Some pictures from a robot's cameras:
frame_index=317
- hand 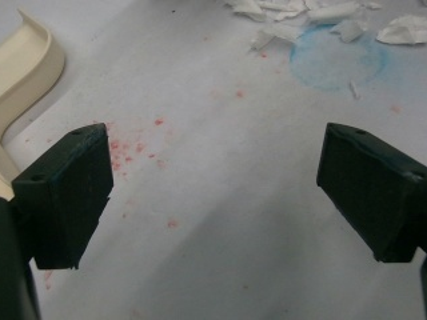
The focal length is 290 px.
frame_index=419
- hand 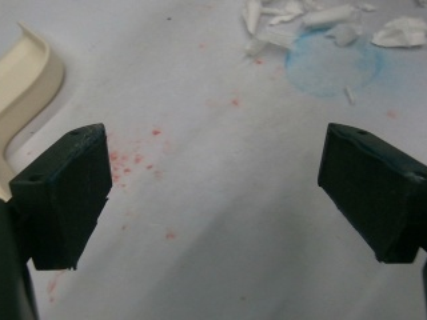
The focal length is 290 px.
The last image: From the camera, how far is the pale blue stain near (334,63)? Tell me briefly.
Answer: Maybe 14.9 centimeters.
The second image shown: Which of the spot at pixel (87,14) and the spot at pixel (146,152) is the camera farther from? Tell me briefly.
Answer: The spot at pixel (87,14) is more distant.
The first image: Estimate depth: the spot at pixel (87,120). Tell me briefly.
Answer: Its depth is about 16.9 centimeters.
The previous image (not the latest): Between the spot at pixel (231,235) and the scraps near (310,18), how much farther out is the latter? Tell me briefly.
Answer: Approximately 4.7 centimeters.
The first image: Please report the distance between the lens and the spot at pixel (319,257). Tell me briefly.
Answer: 10.8 centimeters.
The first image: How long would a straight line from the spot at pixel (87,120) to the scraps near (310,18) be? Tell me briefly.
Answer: My estimate is 14.2 centimeters.
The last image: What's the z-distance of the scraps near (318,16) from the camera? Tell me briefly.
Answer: Roughly 16.5 centimeters from the viewpoint.
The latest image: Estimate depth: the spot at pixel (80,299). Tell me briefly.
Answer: It's about 12.4 centimeters away.
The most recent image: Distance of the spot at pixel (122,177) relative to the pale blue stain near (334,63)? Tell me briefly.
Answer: ~12.4 centimeters
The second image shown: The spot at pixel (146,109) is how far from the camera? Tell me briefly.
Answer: Its depth is about 16.7 centimeters.
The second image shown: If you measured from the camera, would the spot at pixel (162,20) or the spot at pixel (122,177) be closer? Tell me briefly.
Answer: Going with the spot at pixel (122,177).
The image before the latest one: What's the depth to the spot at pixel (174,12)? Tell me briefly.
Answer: Depth: 20.2 centimeters.
